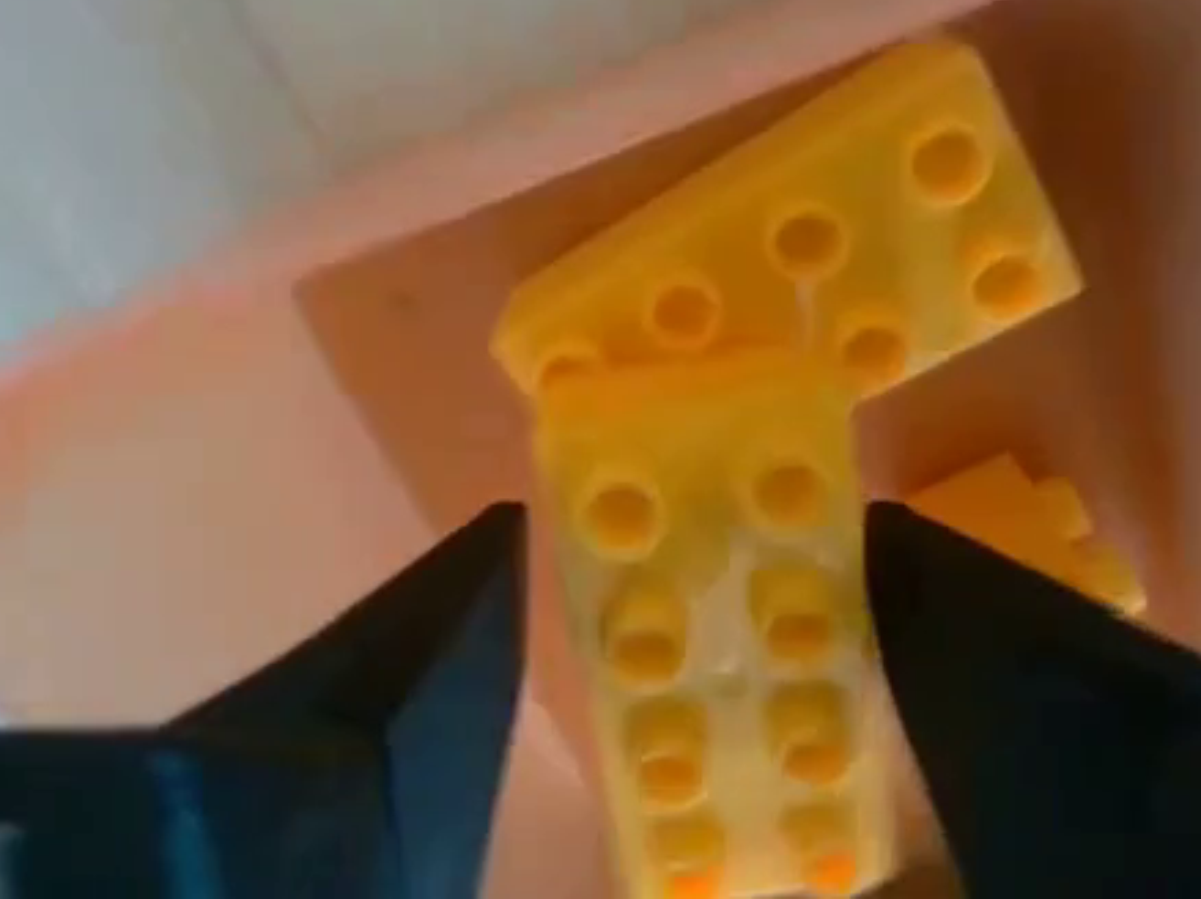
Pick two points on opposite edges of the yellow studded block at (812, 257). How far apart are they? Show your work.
Physical span ≈ 5.7 cm
Edges: (583, 374), (1020, 152)
Apparent span = √((1020 - 583)² + (374 - 152)²) = 490 px
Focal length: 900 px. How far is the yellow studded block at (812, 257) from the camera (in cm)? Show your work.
Distance from the camera = focal length × physical span / apparent span = 900 × 5.7 / 490 = 10.5 cm
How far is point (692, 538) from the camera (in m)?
0.10
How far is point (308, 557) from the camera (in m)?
0.17
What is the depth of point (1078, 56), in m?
0.12
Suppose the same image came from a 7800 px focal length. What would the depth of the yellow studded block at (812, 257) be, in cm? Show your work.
Distance from the camera = focal length × physical span / apparent span = 7800 × 5.7 / 490 = 90.7 cm
